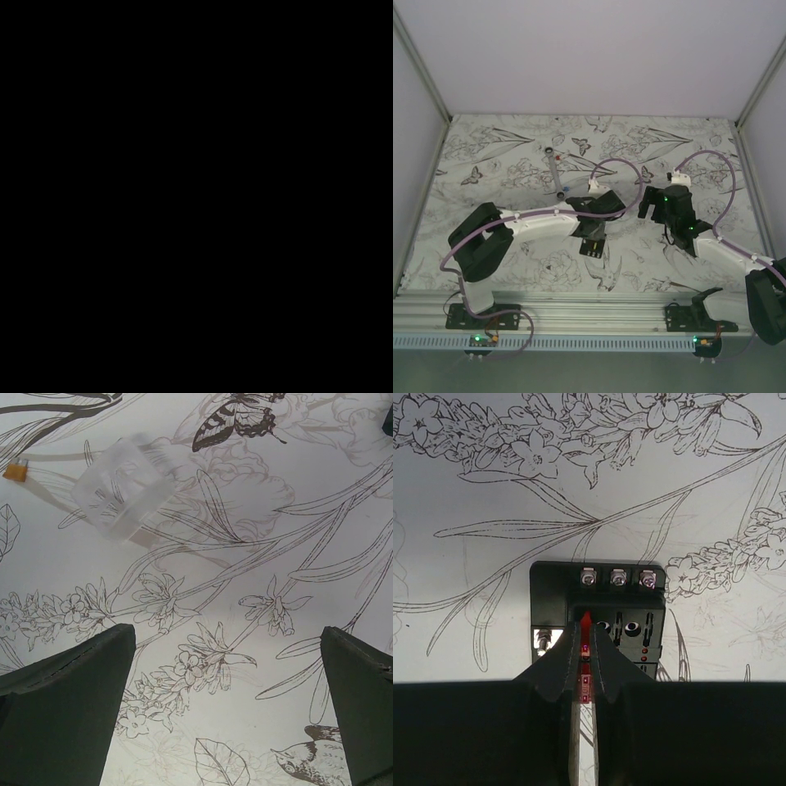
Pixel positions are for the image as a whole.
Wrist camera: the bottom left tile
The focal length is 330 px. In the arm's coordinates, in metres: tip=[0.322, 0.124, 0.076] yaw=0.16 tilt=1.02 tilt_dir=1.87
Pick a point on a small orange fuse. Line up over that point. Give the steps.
Small orange fuse: pixel (16, 470)
Where the gripper would land: (247, 633)
Offset right in the picture ≈ -0.190 m
Offset up in the picture ≈ 0.133 m
Picture right, in the arm's axes = (cos(yaw), sin(yaw)) = (cos(0.16), sin(0.16)) = (0.987, 0.159)
Picture up, in the arm's axes = (-sin(yaw), cos(yaw)) = (-0.159, 0.987)
Move = offset right × picture right + offset up × picture up = -0.190 × (0.987, 0.159) + 0.133 × (-0.159, 0.987) = (-0.209, 0.101) m
Goal = tip + move = (0.322, 0.124) + (-0.209, 0.101) = (0.113, 0.225) m
Length of the move = √((-0.209)² + 0.101²) = 0.232 m
Lined up already (within 0.02 m)? 0.232 ≥ 0.02, so no
